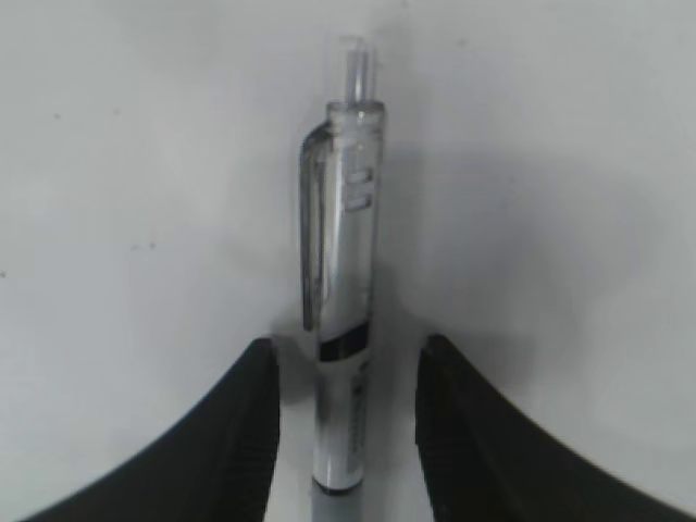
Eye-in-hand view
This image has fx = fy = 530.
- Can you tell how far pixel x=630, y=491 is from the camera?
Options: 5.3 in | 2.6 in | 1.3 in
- 2.6 in
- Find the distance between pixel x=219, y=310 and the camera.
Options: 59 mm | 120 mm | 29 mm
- 120 mm
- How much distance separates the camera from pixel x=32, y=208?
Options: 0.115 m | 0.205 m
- 0.115 m
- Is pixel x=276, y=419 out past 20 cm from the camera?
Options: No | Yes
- No
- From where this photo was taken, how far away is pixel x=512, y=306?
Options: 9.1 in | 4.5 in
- 4.5 in
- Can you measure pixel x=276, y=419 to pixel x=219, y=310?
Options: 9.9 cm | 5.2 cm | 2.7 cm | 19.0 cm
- 2.7 cm
